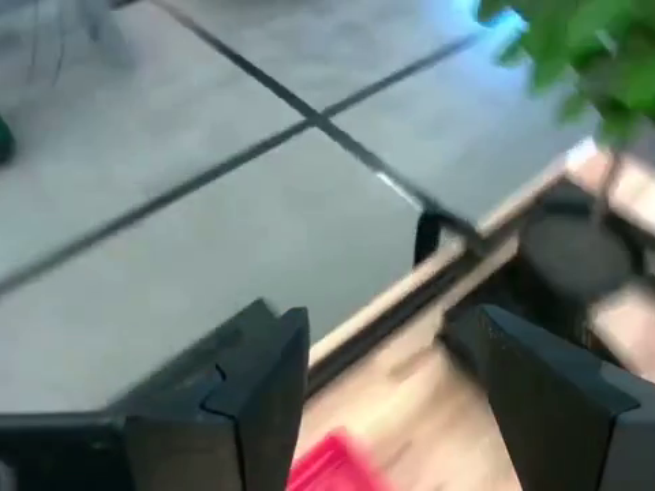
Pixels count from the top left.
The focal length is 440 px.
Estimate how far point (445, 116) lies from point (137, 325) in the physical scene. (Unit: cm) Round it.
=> Around 159 centimeters
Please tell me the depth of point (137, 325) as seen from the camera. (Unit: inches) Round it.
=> Around 60 inches
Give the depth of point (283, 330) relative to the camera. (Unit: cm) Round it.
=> Around 9 centimeters
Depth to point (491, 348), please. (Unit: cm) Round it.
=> Around 9 centimeters
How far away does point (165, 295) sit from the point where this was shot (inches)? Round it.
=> Around 62 inches
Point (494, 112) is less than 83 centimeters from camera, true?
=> No
